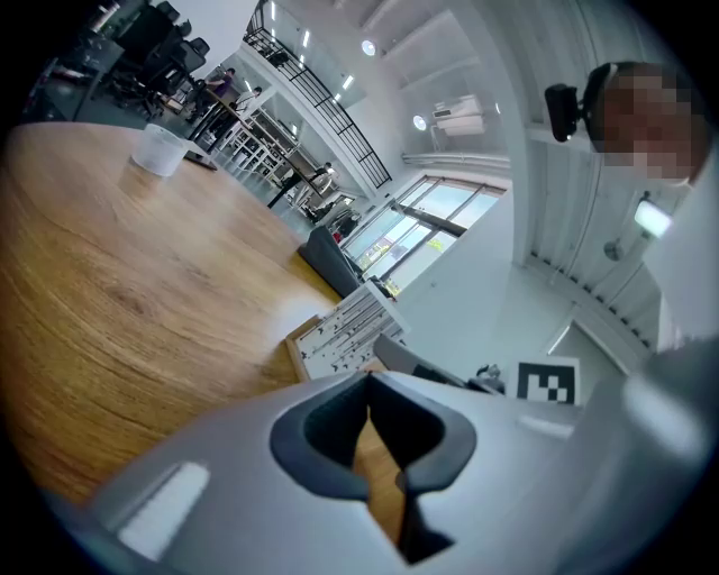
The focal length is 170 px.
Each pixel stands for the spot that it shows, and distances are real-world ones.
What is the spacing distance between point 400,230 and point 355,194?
8.543 ft

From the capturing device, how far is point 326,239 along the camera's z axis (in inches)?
22.53

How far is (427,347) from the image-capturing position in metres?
2.380

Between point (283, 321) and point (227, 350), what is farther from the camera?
point (283, 321)

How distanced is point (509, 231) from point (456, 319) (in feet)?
6.133

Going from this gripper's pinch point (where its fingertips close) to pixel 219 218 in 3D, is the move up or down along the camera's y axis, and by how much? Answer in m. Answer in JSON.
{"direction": "up", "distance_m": 0.200}

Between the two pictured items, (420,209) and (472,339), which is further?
(420,209)

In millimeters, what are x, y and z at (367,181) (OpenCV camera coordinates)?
(200, -3706, 5348)

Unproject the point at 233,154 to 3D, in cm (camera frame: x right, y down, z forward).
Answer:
(-307.6, -318.3, 283.2)

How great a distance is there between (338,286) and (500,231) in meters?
3.323

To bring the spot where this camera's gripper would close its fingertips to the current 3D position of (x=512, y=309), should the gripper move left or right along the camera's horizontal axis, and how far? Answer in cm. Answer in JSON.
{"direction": "right", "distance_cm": 208.5}

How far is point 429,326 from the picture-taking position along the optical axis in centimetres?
252.3

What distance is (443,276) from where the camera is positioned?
278.4 centimetres

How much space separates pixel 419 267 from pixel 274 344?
3.674 m

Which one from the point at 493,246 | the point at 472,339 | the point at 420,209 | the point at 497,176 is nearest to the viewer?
the point at 472,339

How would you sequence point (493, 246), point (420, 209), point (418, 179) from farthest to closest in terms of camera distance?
1. point (418, 179)
2. point (420, 209)
3. point (493, 246)

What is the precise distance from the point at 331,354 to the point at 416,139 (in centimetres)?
700.6

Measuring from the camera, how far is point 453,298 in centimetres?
251.1

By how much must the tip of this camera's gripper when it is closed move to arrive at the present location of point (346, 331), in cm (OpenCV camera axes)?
(-2.7, 0.2, 9.6)

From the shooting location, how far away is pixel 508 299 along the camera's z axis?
198.7cm

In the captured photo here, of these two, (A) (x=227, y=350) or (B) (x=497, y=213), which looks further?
(B) (x=497, y=213)

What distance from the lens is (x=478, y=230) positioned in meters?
2.747

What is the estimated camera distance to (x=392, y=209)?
478.2cm

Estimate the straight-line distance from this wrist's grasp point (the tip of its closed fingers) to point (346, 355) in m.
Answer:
0.092

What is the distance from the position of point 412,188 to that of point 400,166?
1202 mm

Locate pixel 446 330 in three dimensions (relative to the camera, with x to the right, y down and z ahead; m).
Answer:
(1.256, 0.646, 2.338)

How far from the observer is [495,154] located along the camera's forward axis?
2682 mm
